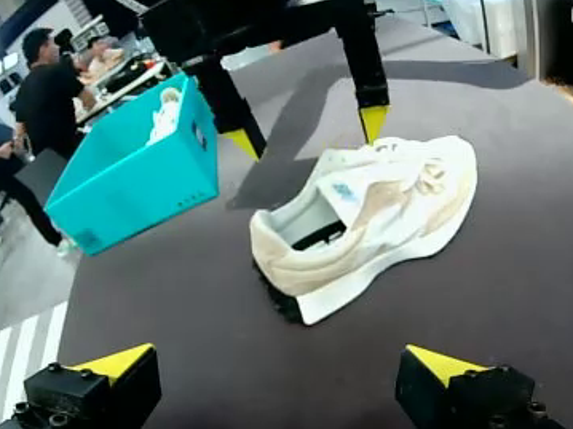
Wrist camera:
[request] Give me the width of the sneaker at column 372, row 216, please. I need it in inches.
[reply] 5.3
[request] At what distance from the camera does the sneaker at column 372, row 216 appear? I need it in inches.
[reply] 11.7
